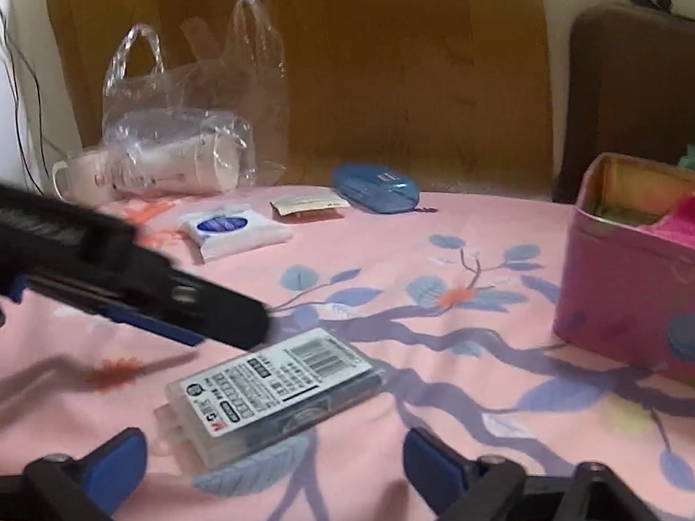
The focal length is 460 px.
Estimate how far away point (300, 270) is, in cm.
28.2
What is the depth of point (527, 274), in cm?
23.8
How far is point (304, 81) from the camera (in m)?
0.513
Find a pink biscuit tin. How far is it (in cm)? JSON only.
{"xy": [641, 300], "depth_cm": 15.1}
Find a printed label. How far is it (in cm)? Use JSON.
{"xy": [232, 396], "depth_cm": 16.4}
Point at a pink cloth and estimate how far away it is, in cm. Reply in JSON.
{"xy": [449, 294], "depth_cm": 22.8}
